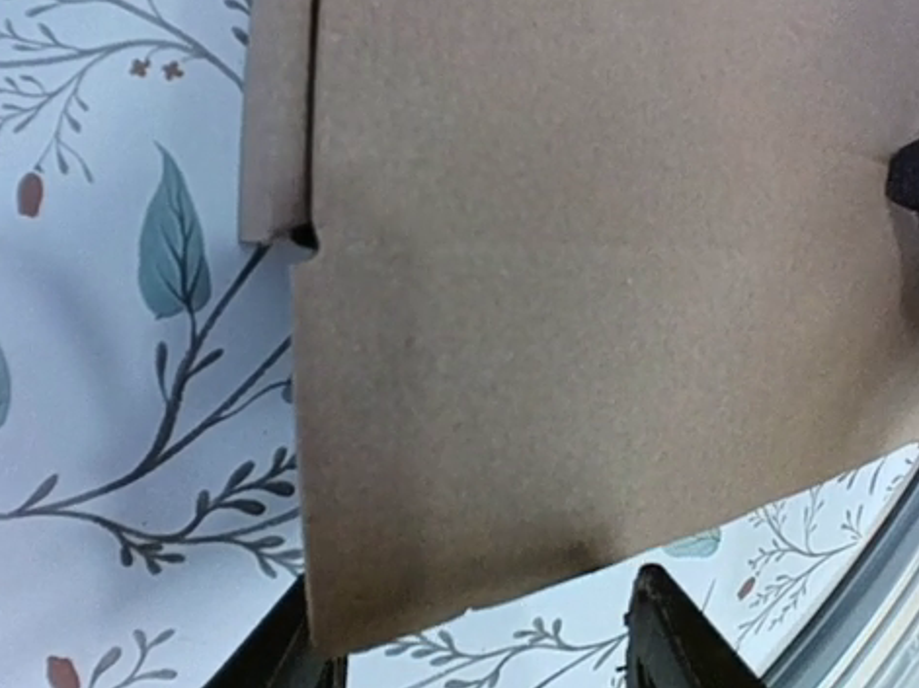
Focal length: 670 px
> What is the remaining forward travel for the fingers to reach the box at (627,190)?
about 35mm
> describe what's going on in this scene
a big piece of plain brown cardboard, which looks like part of a box with a flap, fills most of the view. under it is a white surface printed with grey branches, blue-green leaves and small reddish buds. two dark gripper fingers reach in from the bottom, and another dark object shows at the right edge.
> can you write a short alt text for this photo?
a close-up of brown cardboard over a white surface with a leafy branch pattern, with dark gripper tips at the bottom edge.
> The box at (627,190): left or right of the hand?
right
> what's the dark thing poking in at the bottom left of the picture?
a gripper finger
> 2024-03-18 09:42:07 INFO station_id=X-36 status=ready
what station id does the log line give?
the station id in the log is X-36.
